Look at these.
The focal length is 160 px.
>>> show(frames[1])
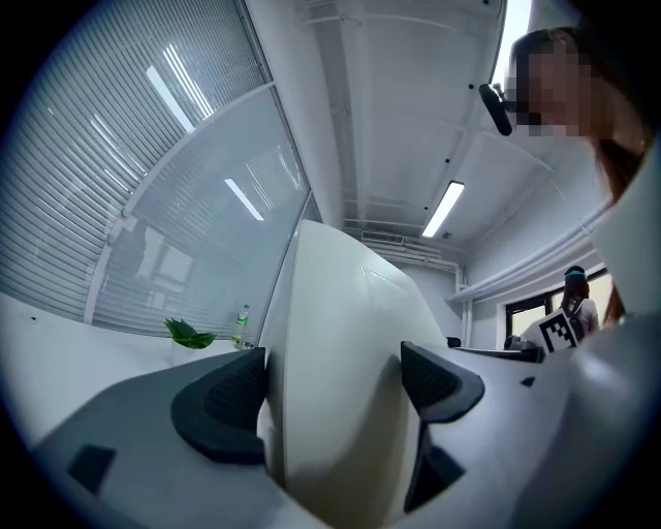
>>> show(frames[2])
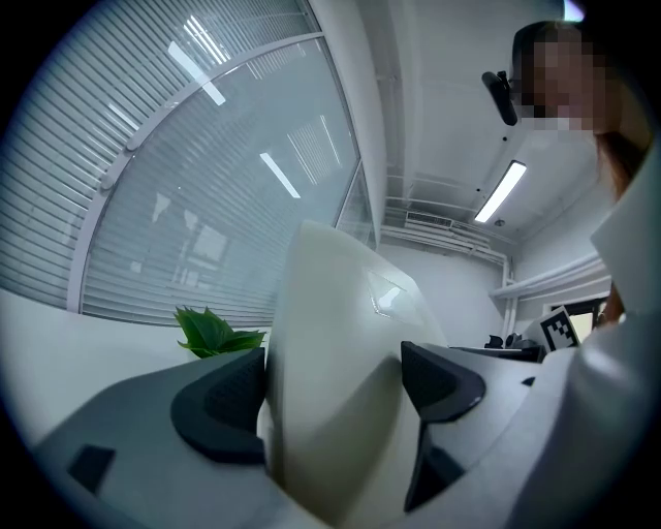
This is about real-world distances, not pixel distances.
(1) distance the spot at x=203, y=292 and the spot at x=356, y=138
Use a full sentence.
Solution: The estimated distance from the spot at x=356, y=138 to the spot at x=203, y=292 is 1.51 m.
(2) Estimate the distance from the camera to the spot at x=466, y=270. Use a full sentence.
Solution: The spot at x=466, y=270 appears at a camera distance of 2.77 m.
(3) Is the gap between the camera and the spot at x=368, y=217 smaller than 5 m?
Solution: yes
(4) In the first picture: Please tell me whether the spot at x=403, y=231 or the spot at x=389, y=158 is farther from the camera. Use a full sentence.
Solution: Between the spot at x=403, y=231 and the spot at x=389, y=158, the object deeper in the scene is the spot at x=403, y=231.
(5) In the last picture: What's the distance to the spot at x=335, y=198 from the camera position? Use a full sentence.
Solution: Seen from the camera, the spot at x=335, y=198 lies at a depth of 1.08 m.
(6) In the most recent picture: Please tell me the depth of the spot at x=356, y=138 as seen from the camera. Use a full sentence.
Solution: The spot at x=356, y=138 is at a depth of 1.11 m.
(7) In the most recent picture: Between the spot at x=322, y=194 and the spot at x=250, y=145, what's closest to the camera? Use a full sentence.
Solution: In the depth comparison of the spot at x=322, y=194 and the spot at x=250, y=145, the closer one is the spot at x=250, y=145.
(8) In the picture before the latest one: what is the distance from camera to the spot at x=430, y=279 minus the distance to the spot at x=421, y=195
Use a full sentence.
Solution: The camera's distance to the spot at x=430, y=279 is greater than its distance to the spot at x=421, y=195 by 0.91 m.
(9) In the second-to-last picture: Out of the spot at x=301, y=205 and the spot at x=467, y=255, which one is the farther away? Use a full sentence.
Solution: Of the spot at x=301, y=205 and the spot at x=467, y=255, the one with the larger depth is the spot at x=467, y=255.
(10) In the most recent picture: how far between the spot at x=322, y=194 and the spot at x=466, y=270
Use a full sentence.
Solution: Going straight from the spot at x=322, y=194 to the spot at x=466, y=270 covers 3.52 m.
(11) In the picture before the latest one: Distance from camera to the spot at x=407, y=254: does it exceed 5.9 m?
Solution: no
